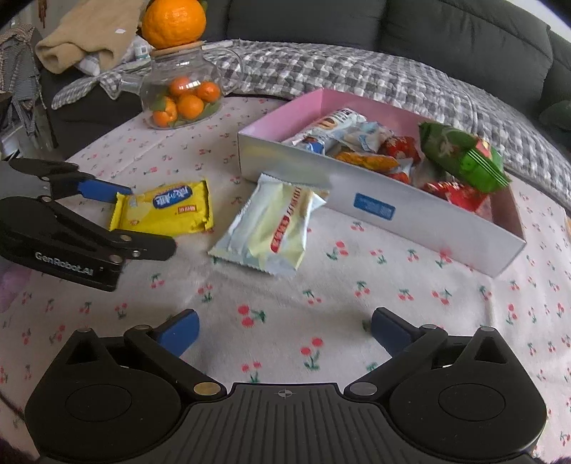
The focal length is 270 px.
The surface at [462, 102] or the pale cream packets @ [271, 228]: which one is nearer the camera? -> the pale cream packets @ [271, 228]
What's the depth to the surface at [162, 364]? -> 2.5 in
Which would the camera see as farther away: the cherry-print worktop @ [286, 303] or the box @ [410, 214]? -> the box
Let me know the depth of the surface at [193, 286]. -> 6.5 in
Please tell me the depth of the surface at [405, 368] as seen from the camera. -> 2.5 in
